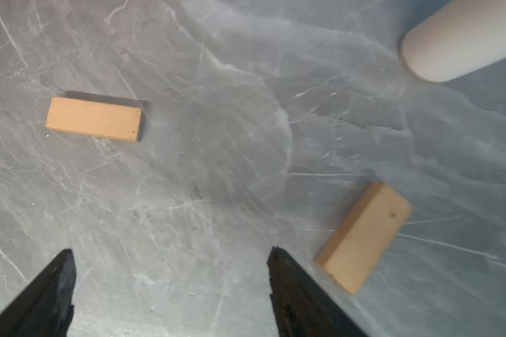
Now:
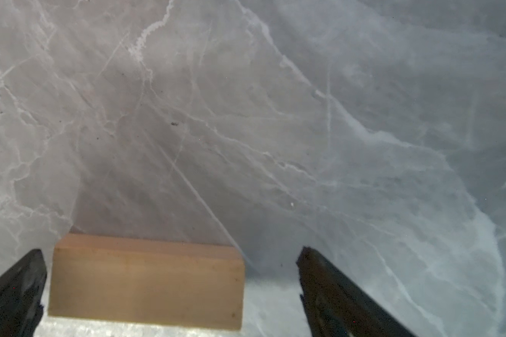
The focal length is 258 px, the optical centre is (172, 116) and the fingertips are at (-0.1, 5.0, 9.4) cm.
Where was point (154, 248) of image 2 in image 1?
[100, 103]
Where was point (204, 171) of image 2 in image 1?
[133, 76]
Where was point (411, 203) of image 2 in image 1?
[241, 100]
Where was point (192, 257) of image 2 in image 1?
[117, 104]
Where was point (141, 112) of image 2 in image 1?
[106, 47]
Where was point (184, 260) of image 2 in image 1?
[112, 105]
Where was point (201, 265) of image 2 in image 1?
[119, 108]
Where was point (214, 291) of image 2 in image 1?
[125, 120]
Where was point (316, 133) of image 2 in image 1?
[193, 62]
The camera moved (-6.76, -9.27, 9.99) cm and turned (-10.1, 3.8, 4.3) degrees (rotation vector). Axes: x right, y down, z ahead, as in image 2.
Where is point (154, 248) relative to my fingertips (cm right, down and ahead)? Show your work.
Same point in image 1: (100, 103)
Lens distortion: small
With the camera's turn undone = (100, 103) rotated by (10.1, -3.8, -4.3) degrees = (77, 62)
Parallax in y = 62 - 248 = -186 px
Pixels from centre = 62 - 116 = -54 px
Depth = (focal length × move down - pixels from centre × move ahead) / parallax = (258 × (-9.27) - (-54) × 9.99) / (-186) = (-2391.66 - (-539.46)) / (-186) = -1852.2 / (-186) = 10.0 cm
Right of the camera ≈ -0.7 cm
Down from the camera ≈ 4.8 cm
From the fingertips = (right, down, depth) - fingertips = (-0.7, 4.8, 10.0) - (-0.1, 5.0, 9.4) = (-0.6, -0.2, 0.6) cm
Between the fingers? maybe
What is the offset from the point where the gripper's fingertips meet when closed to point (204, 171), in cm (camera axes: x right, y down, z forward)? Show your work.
Same point in image 1: (133, 76)
Lens distortion: small
With the camera's turn undone = (133, 76) rotated by (10.1, -3.8, -4.3) degrees = (108, 31)
Parallax in y = 31 - 171 = -140 px
Pixels from centre = 31 - 116 = -85 px
Depth = (focal length × move down - pixels from centre × move ahead) / parallax = (258 × (-9.27) - (-85) × 9.99) / (-140) = (-2391.66 - (-849.15)) / (-140) = -1542.51 / (-140) = 11.0 cm
Right of the camera = (x - centre x) × depth / focal length = (204 - 172) × 11.0 / 258 = 1.4 cm
Down from the camera = (y - centre y) × depth / focal length = (171 - 116) × 11.0 / 258 = 2.3 cm
From the fingertips = (right, down, depth) - fingertips = (1.4, 2.3, 11.0) - (-0.1, 5.0, 9.4) = (1.5, -2.7, 1.6) cm
Between the fingers? no
